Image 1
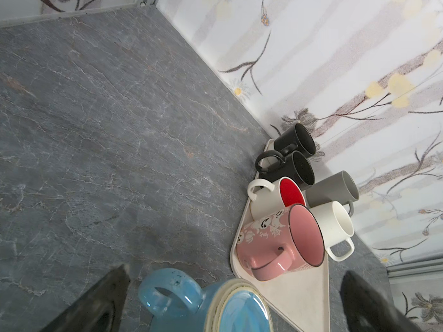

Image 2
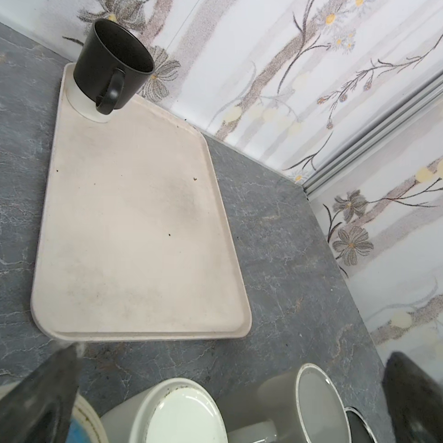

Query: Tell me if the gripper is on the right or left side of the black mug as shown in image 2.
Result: Right.
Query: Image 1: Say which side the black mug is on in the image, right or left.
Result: Right.
